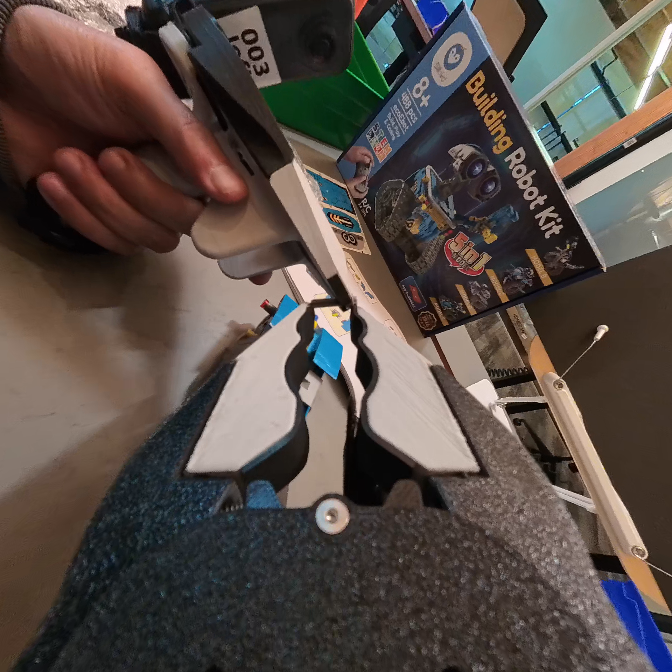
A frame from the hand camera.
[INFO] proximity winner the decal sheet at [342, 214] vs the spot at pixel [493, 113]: spot at pixel [493, 113]
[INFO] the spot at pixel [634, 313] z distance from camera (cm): 34
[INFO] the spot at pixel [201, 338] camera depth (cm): 21
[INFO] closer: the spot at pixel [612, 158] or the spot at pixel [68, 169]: spot at pixel [68, 169]
